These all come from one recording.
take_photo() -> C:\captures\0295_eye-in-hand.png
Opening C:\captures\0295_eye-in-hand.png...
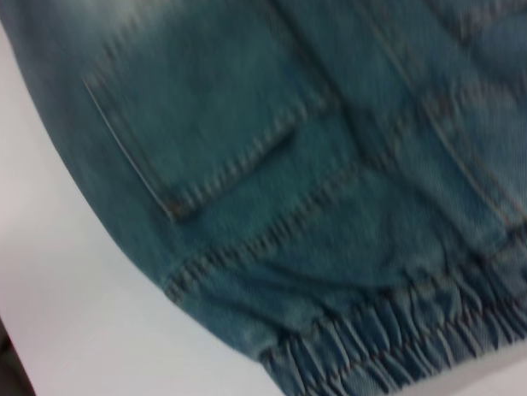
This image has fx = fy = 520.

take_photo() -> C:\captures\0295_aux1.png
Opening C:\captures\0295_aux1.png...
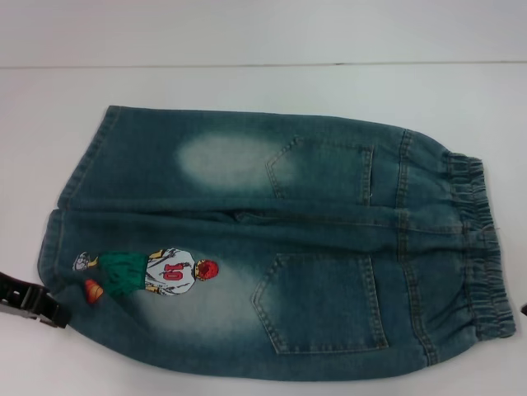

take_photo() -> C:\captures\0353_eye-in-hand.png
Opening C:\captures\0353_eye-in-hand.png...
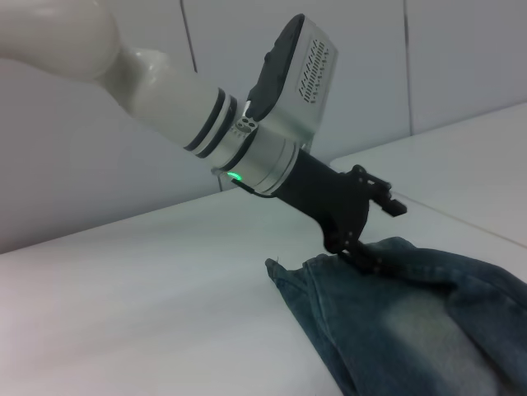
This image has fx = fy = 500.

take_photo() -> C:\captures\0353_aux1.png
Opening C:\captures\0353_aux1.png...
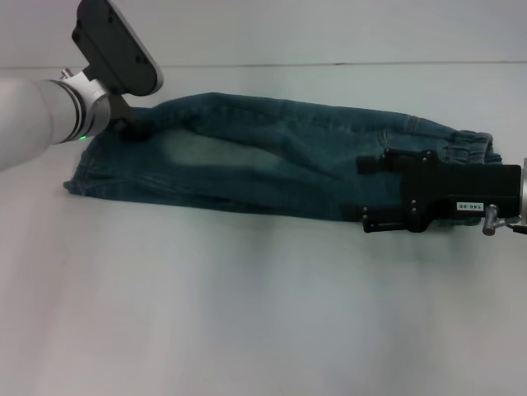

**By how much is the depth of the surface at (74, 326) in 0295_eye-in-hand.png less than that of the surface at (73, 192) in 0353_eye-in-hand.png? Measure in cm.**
46.1

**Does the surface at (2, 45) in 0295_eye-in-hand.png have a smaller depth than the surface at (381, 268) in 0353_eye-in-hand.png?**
yes

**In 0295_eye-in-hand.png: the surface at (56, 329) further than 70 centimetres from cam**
no

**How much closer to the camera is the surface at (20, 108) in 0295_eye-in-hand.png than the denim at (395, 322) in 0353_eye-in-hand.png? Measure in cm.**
8.8

